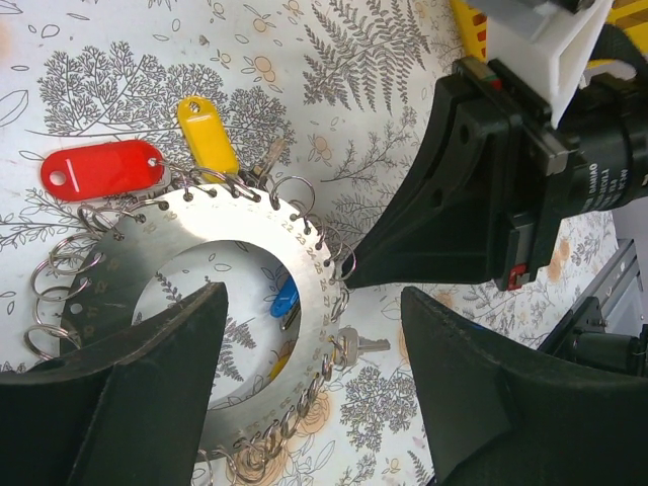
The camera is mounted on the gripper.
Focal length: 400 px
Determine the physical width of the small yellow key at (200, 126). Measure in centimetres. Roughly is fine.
2
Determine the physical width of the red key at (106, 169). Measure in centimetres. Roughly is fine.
2
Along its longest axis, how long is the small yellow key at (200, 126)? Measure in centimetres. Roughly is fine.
4
